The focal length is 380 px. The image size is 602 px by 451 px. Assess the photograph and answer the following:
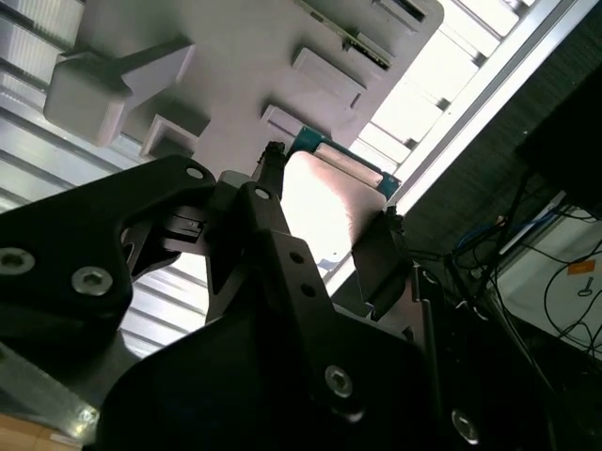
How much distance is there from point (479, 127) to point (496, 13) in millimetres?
83

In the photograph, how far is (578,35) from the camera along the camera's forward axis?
3.295 ft

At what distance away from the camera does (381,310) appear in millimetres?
123

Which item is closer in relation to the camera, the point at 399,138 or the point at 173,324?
the point at 399,138

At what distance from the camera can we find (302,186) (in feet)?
0.46

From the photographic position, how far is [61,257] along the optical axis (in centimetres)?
6.4

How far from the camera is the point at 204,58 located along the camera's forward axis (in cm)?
27.6

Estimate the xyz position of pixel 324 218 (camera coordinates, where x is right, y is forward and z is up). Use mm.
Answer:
(10, 147, 2)

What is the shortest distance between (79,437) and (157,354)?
0.65 inches

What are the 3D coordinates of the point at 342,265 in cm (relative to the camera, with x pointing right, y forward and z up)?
(4.5, 38.4, -4.3)

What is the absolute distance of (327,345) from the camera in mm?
67

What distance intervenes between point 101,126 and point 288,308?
137 mm

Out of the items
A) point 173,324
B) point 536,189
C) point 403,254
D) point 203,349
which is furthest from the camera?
point 536,189

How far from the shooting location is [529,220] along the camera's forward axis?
105.5 cm

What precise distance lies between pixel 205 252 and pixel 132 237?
0.087ft

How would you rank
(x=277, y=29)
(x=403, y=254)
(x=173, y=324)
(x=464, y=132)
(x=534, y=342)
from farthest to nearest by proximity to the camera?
(x=534, y=342) → (x=173, y=324) → (x=464, y=132) → (x=277, y=29) → (x=403, y=254)

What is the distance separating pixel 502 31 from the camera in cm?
26.9

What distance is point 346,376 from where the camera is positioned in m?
0.06

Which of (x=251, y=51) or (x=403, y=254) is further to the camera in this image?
(x=251, y=51)

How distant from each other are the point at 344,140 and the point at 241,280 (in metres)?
0.24

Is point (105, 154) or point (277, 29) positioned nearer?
point (277, 29)

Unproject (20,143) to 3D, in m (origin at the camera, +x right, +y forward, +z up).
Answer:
(-0.242, 0.320, 0.070)

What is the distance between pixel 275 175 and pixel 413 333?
67 mm
